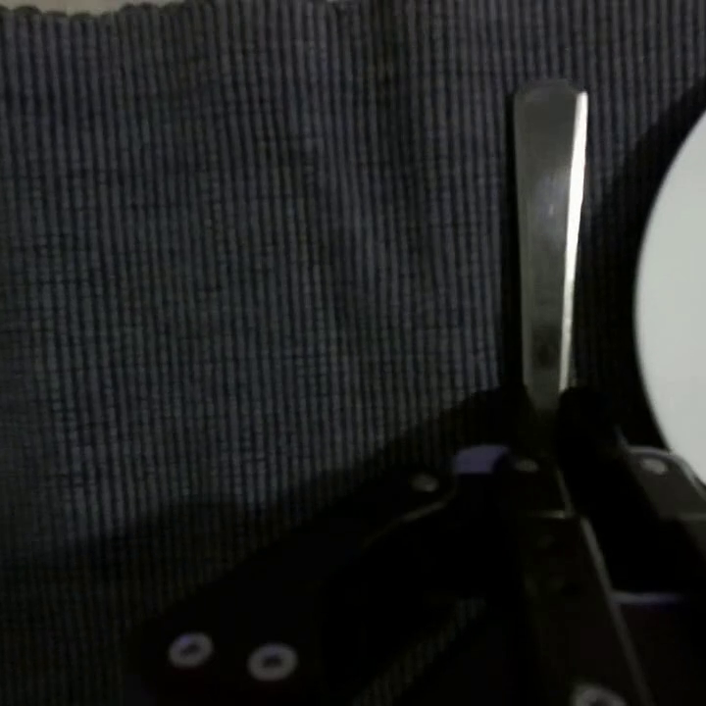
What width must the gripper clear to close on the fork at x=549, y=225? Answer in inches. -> approximately 0.6 in
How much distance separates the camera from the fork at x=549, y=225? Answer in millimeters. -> approximately 166 mm
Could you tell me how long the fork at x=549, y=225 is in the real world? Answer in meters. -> approximately 0.076 m
